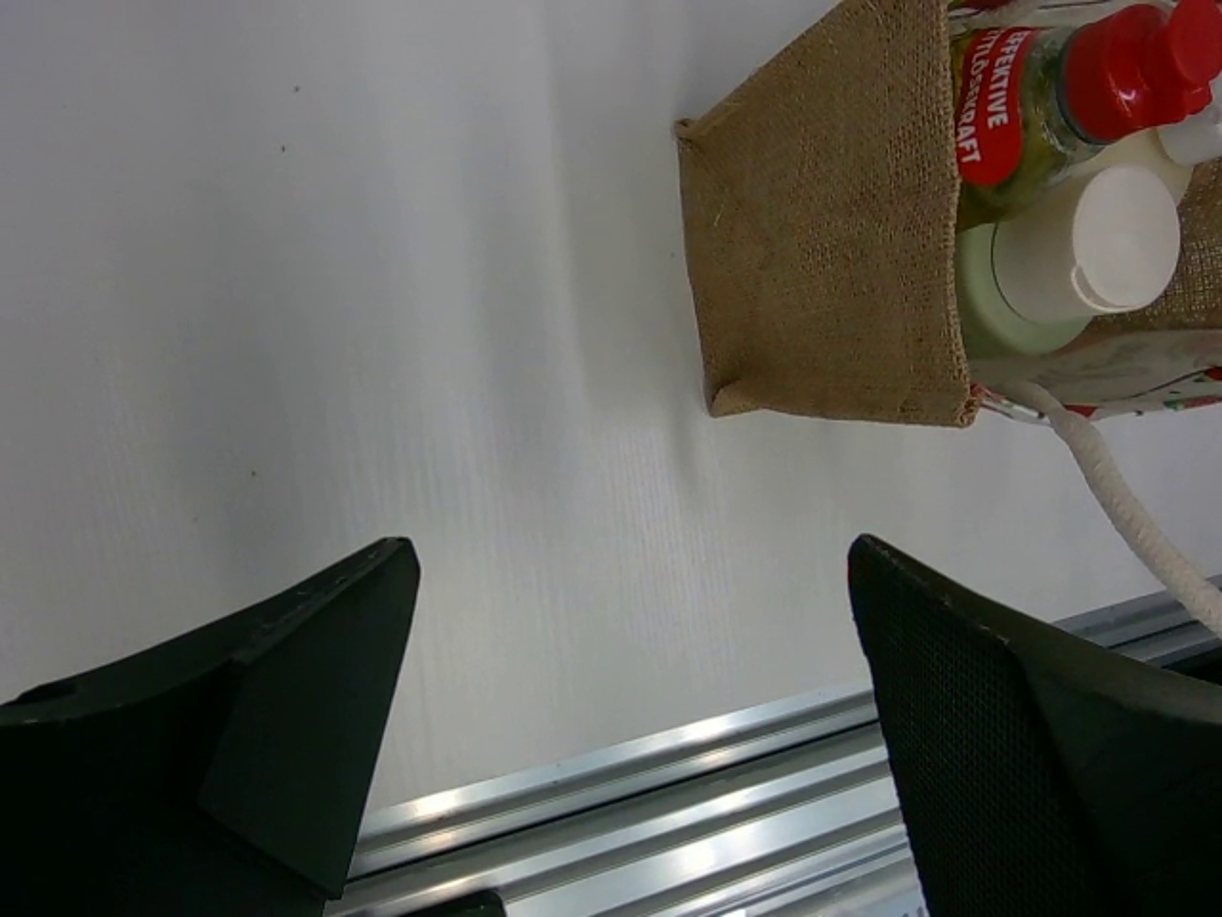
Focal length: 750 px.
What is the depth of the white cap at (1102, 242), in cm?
24.1
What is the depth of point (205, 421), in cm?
29.0
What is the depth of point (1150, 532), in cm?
21.5
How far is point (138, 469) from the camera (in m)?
0.283
